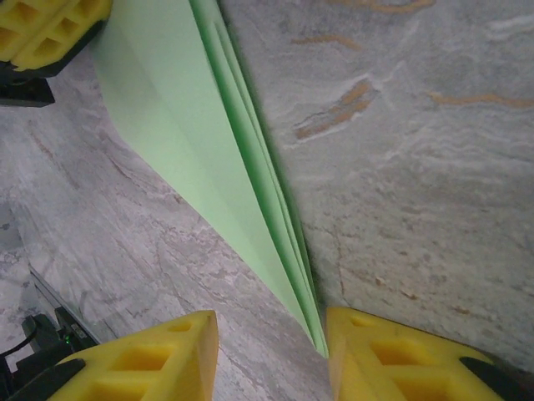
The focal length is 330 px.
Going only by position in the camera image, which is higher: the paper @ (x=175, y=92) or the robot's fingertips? The paper @ (x=175, y=92) is higher in the camera image.
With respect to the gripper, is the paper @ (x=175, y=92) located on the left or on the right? For the paper @ (x=175, y=92), it's left.
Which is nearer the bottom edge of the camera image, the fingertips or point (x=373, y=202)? The fingertips are nearer the bottom of the camera image than point (x=373, y=202).
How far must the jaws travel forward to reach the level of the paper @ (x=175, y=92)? Still 5.3 centimetres.
